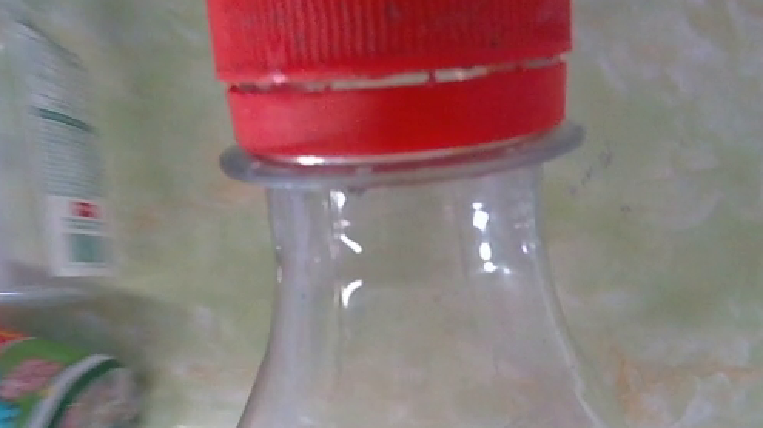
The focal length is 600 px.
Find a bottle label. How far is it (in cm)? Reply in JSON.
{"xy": [63, 136], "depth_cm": 25.9}
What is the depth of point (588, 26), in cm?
25.9
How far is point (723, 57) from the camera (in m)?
0.253
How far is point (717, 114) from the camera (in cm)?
25.6
